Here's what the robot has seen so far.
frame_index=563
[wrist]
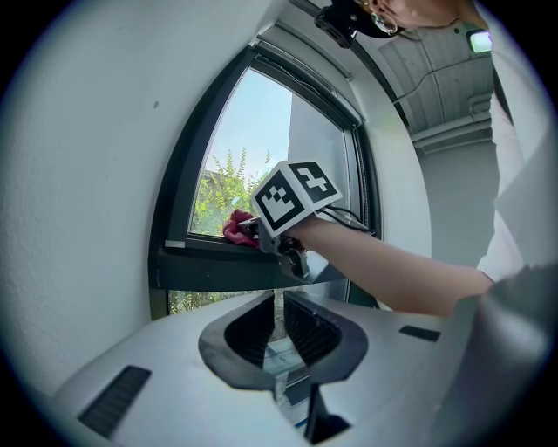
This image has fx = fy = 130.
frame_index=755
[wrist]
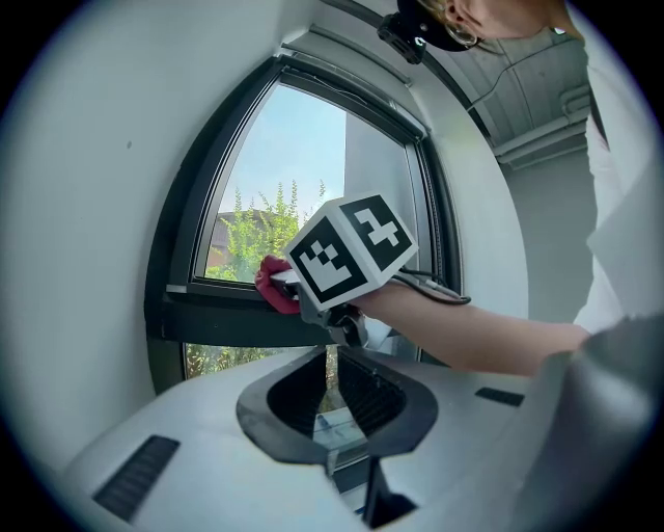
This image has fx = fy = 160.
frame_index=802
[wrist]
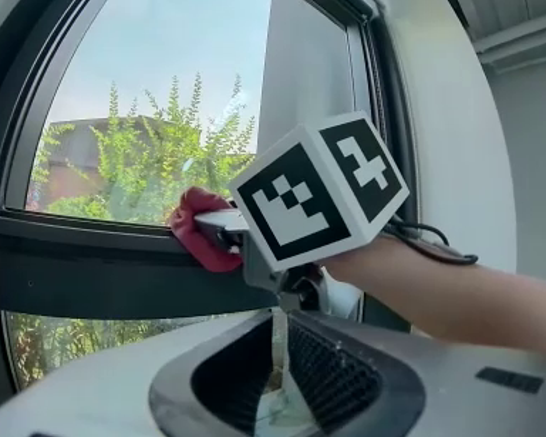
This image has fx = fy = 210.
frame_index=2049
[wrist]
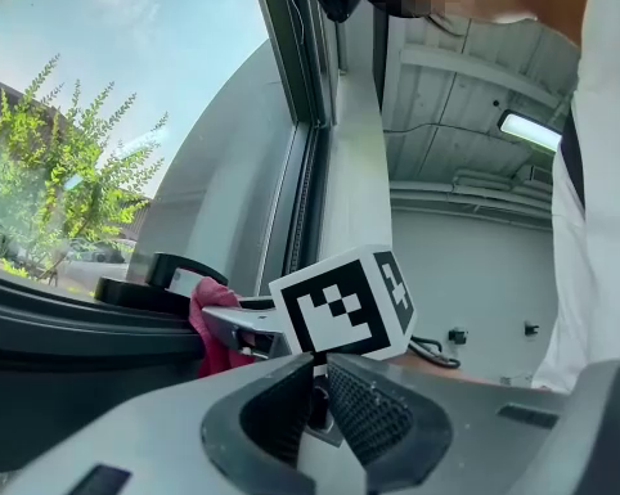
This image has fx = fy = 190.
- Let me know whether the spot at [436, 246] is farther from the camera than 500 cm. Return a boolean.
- False
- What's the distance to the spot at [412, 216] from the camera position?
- 227.8 cm.
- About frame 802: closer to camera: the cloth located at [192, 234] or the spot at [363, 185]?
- The spot at [363, 185].
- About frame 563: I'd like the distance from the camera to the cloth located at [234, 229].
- 25.9 cm.
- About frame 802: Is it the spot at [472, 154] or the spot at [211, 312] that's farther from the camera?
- The spot at [472, 154].
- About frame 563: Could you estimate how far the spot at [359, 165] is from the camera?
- 58.8 cm.
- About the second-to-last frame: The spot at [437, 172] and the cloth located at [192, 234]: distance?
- 54.3 cm.
